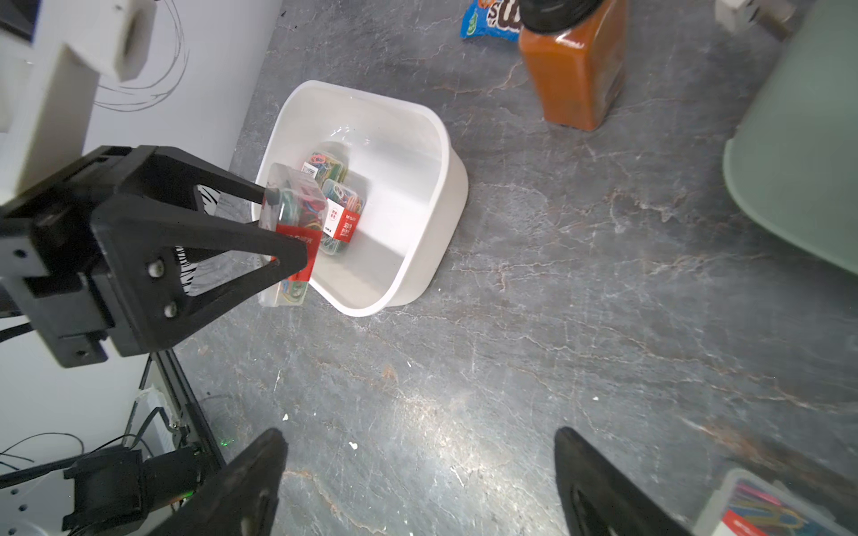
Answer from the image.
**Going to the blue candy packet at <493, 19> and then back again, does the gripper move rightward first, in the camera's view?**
yes

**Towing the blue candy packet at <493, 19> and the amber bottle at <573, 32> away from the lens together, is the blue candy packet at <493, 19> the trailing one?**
no

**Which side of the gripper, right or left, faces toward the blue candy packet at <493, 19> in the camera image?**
right

